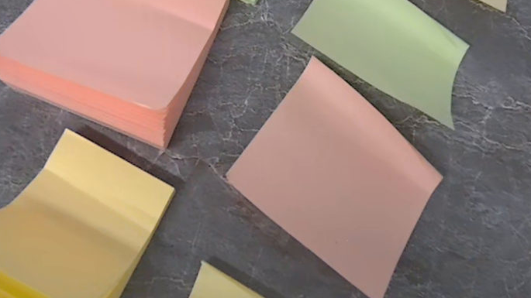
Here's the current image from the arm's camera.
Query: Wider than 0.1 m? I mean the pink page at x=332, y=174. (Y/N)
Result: N
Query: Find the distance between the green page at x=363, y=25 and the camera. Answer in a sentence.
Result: The range from the camera to the green page at x=363, y=25 is 0.254 m.
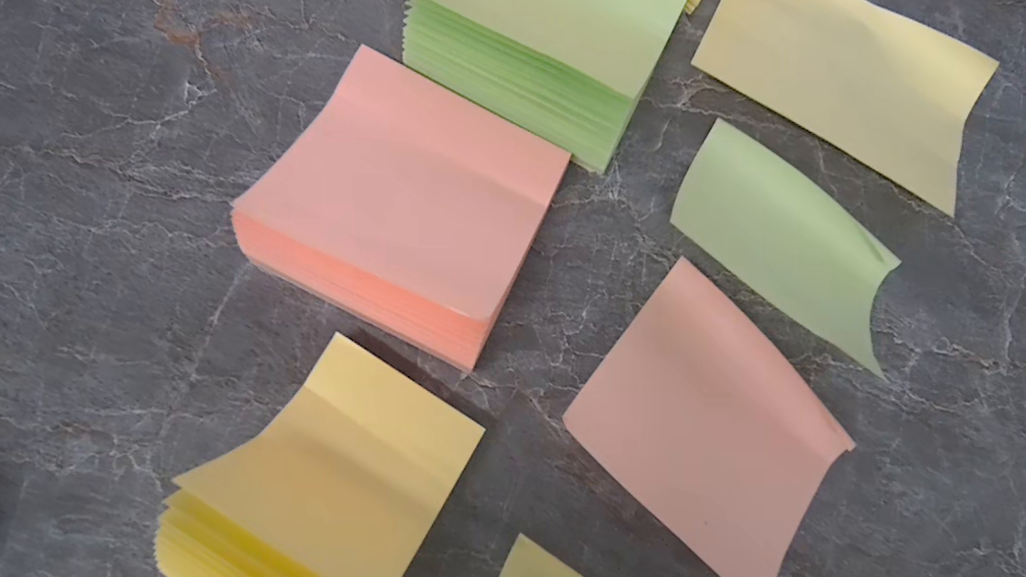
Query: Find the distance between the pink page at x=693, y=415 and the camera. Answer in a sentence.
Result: The range from the camera to the pink page at x=693, y=415 is 0.207 m.
